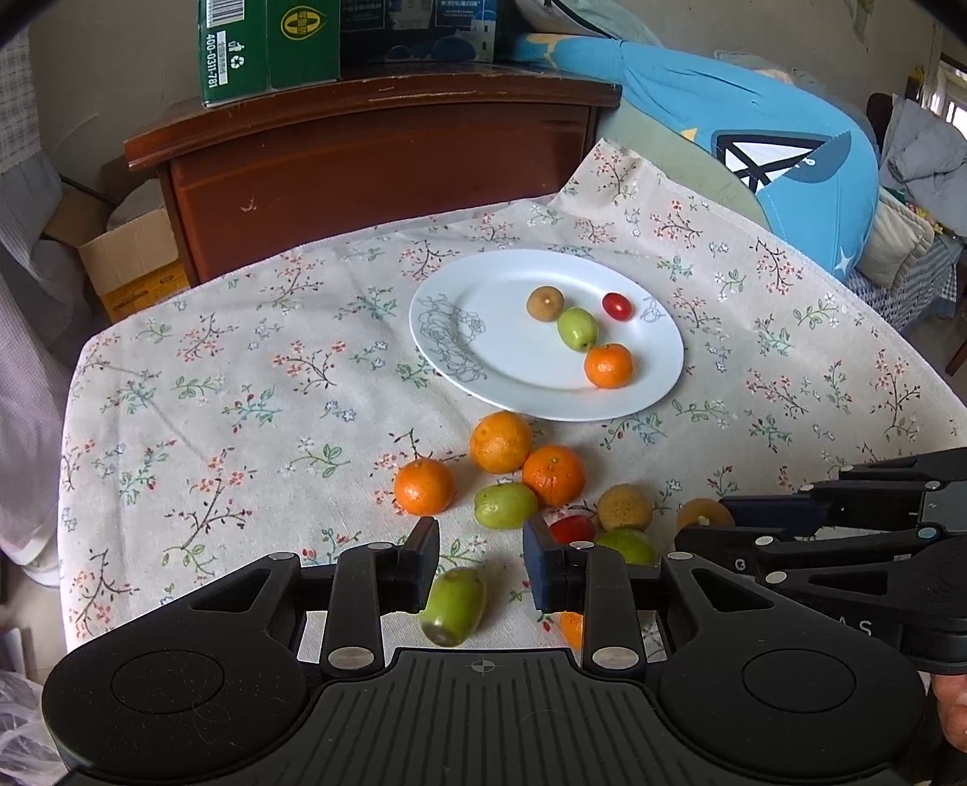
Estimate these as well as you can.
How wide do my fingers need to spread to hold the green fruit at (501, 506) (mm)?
Approx. 32 mm
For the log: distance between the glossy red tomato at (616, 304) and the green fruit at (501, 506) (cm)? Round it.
Approx. 21 cm
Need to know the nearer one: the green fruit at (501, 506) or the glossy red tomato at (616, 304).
The green fruit
